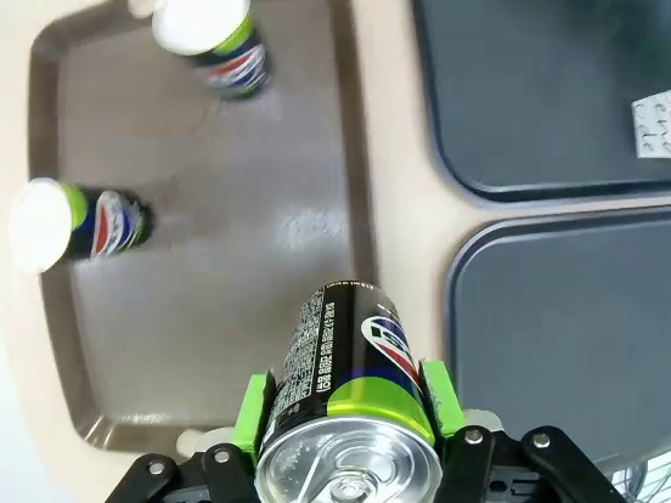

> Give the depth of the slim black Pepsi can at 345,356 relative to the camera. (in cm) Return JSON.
{"result_cm": 12.2}
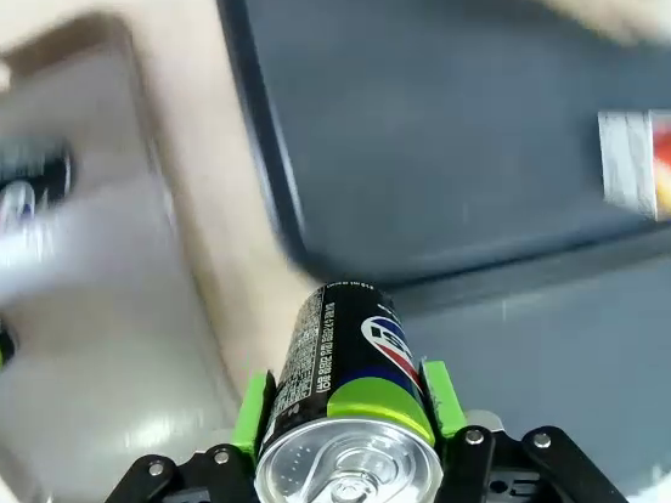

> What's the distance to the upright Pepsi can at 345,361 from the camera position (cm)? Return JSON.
{"result_cm": 12.0}
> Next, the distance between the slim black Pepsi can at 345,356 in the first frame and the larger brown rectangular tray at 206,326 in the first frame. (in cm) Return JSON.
{"result_cm": 25.0}
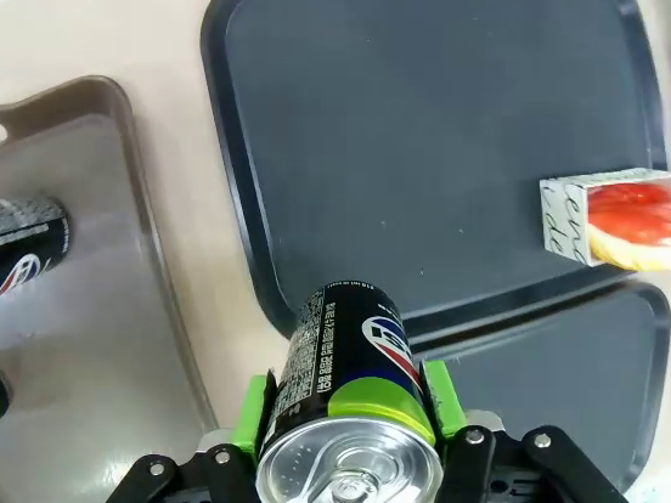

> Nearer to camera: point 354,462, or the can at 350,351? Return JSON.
{"result": "point 354,462"}
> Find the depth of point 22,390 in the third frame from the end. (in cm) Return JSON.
{"result_cm": 35.8}
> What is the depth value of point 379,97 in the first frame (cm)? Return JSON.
{"result_cm": 32.7}
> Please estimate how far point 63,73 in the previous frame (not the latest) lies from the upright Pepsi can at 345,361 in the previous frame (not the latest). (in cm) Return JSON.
{"result_cm": 24.3}
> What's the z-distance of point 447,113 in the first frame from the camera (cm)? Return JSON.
{"result_cm": 32.6}
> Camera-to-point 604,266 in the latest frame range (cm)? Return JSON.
{"result_cm": 31.3}
